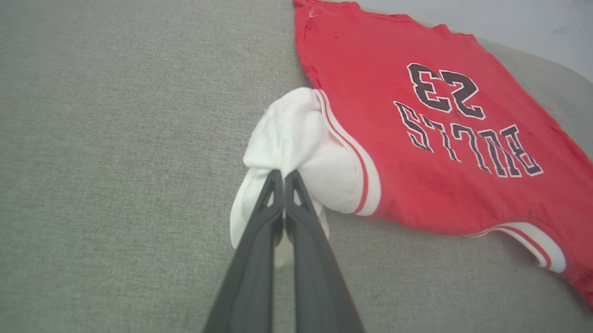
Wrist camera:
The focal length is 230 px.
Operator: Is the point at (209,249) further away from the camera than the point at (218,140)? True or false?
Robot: false
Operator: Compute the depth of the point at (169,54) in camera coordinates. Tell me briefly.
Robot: Looks like 231 millimeters.
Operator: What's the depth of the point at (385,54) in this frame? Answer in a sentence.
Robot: It's about 301 millimeters away.
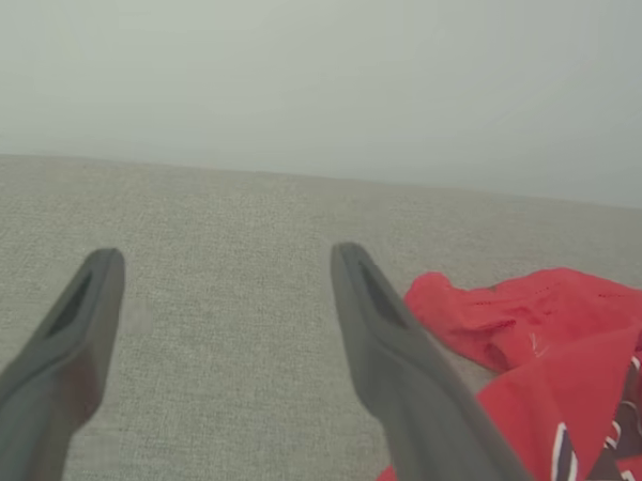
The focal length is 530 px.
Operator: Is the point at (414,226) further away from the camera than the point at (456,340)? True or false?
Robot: true
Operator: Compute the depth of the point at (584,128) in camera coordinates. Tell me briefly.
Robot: Looks like 663 millimeters.
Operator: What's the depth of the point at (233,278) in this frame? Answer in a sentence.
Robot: It's about 332 millimeters away.
